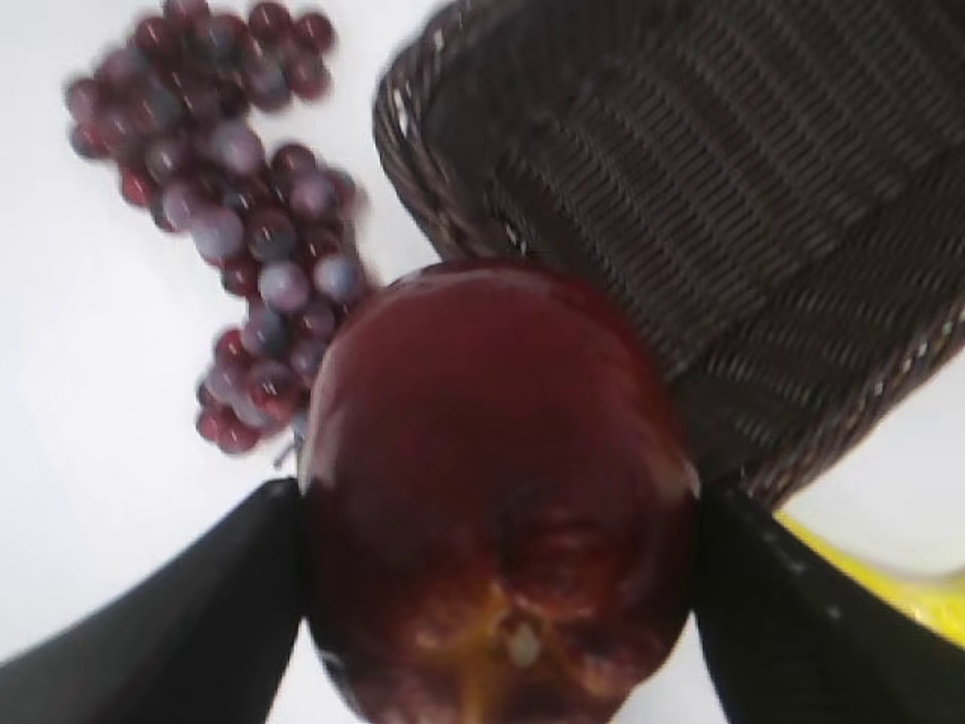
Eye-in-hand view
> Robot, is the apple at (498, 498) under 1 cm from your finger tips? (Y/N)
N.
